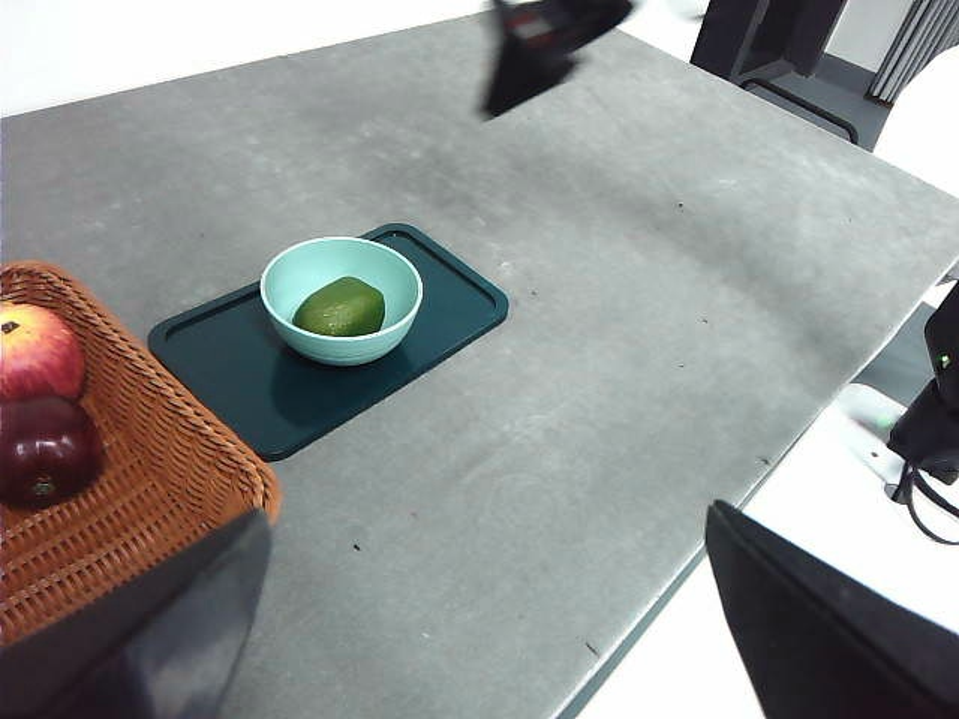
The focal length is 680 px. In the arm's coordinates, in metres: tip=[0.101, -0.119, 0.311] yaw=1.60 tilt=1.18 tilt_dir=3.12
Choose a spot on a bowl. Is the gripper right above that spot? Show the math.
Bowl: pixel (342, 348)
Spot straight below the gripper: below the picture
Gap right in the picture: about -0.080 m
Gap up in the picture: about 0.297 m
Picture right, in the arm's axes = (cos(yaw), sin(yaw)) = (cos(1.60), sin(1.60)) = (-0.029, 1.000)
Picture up, in the arm's axes = (-sin(yaw), cos(yaw)) = (-1.000, -0.029)
Move = gap right * picture right + gap up * picture up = -0.080 * (-0.029, 1.000) + 0.297 * (-1.000, -0.029) = (-0.295, -0.089) m
Target = tip + move = (0.101, -0.119) + (-0.295, -0.089) = (-0.194, -0.208) m
Length of the move = sqrt((-0.295)^2 + (-0.089)^2) = 0.308 m
Lined up (within 0.02 m)? 0.308 >= 0.02, so no
